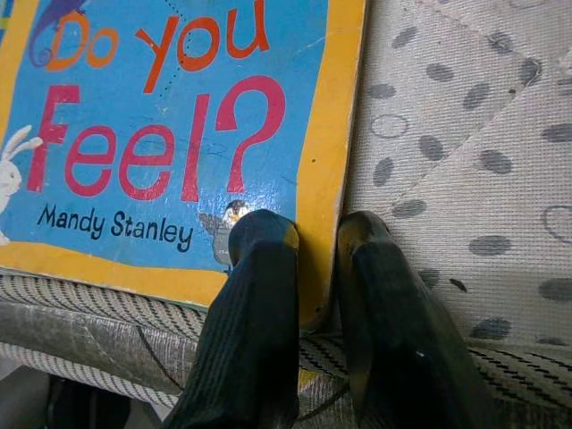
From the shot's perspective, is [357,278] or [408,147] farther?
[408,147]

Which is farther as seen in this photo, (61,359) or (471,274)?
(61,359)

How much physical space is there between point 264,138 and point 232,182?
0.016 m

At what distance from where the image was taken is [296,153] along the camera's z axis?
0.104 metres

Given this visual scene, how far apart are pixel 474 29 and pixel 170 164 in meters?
0.098

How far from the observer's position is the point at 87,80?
5.49 inches

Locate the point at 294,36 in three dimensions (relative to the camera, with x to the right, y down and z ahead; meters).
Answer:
(0.002, -0.054, 0.111)

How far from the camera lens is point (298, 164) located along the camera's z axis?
0.103 meters

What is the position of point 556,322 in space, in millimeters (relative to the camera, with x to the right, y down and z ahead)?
(59, 24, 79)

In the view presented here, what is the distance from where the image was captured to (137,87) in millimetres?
130

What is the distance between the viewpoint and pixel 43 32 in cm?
15.3

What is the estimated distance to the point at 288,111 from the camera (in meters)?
0.108

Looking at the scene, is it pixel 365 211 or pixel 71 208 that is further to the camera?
pixel 71 208

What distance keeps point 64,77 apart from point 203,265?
10.1cm

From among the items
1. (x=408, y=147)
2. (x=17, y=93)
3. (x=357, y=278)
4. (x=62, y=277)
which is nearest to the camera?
(x=357, y=278)

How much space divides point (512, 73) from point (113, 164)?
12.5 cm

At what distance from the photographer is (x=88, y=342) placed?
123 mm

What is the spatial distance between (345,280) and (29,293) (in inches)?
4.64

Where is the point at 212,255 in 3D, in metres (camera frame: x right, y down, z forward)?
(-0.022, 0.013, 0.108)

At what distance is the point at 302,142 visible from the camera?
4.11 inches

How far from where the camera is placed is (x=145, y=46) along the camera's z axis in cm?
13.2

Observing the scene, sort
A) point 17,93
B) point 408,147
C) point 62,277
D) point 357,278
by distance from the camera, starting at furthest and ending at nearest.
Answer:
point 17,93, point 62,277, point 408,147, point 357,278

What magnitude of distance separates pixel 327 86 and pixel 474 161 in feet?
0.147
